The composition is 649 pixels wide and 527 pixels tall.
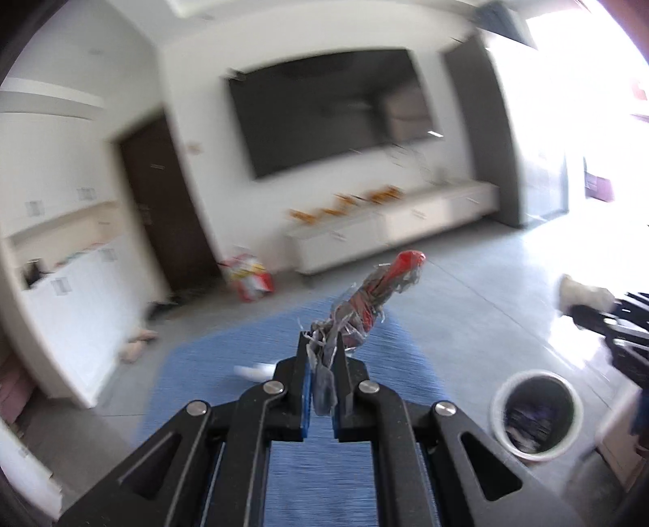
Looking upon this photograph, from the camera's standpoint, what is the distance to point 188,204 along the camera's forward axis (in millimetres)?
2246

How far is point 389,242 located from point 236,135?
1.373 metres

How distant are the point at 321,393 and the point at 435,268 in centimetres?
156.4

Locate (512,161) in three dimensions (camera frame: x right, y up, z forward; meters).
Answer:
(1.490, 0.876, 1.369)

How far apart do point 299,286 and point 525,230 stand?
1.928 meters

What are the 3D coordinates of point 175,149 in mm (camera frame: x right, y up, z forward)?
(-1499, 1267, 2005)

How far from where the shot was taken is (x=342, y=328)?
0.427 feet

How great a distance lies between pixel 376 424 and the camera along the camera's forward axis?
6.5 centimetres

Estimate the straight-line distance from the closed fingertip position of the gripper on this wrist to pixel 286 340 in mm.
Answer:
415

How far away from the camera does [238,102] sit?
55.19 inches

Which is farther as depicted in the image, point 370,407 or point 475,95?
point 475,95

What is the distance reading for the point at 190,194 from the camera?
7.249ft

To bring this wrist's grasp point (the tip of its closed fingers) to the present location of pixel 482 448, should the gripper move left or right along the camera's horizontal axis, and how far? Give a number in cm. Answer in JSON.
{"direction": "right", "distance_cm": 4.5}

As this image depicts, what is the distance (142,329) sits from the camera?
5.901 ft

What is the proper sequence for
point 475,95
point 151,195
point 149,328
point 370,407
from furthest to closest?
point 151,195 > point 149,328 > point 475,95 > point 370,407

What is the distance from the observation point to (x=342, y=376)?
0.086 meters

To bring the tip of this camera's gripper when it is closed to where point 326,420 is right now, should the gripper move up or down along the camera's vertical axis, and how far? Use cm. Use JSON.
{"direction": "down", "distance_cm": 18.2}

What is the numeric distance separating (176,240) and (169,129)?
1.223 meters

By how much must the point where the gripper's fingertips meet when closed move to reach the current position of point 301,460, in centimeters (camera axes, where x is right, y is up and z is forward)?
(-2.6, -21.9, 13.7)

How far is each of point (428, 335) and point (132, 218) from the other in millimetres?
2891

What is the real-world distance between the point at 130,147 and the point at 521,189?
3.770 meters

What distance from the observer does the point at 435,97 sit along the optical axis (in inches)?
63.10

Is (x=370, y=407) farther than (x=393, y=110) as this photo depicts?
No

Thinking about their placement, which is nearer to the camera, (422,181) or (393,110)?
(393,110)

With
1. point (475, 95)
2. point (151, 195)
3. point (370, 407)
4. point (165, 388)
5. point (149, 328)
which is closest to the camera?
point (370, 407)

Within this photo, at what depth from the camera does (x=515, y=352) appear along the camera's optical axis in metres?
0.724

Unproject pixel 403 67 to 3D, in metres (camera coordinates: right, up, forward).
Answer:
(0.673, 1.675, 1.430)
